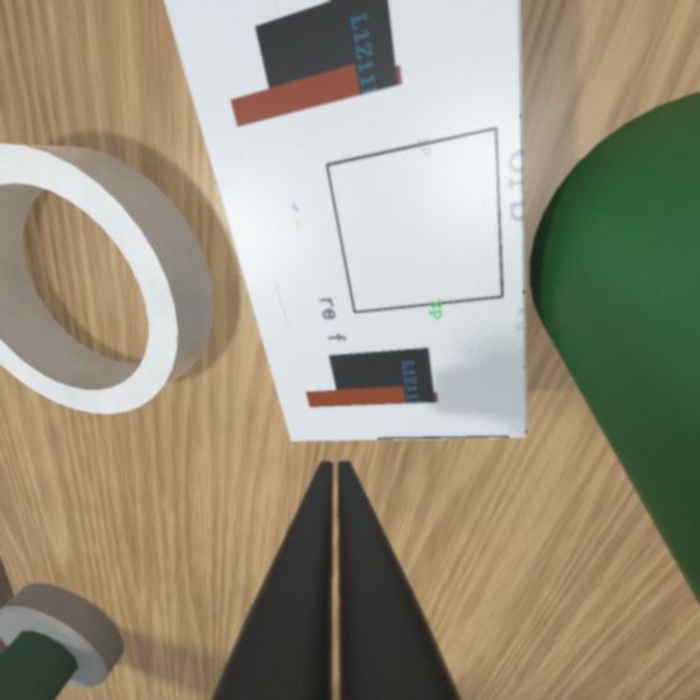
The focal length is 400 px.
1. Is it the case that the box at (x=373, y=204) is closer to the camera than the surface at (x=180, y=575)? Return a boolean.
true
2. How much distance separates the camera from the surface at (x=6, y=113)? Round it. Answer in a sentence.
I'd say 14 cm.
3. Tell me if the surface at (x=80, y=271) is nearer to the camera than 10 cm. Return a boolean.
false
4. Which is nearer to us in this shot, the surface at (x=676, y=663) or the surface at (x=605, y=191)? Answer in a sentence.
The surface at (x=605, y=191) is nearer the lens.
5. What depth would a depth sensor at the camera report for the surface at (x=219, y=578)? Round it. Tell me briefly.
Around 23 cm.
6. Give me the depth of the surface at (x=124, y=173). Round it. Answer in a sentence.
I'd say 13 cm.
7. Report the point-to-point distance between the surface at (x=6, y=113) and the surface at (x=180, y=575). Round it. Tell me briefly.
Close to 24 cm.
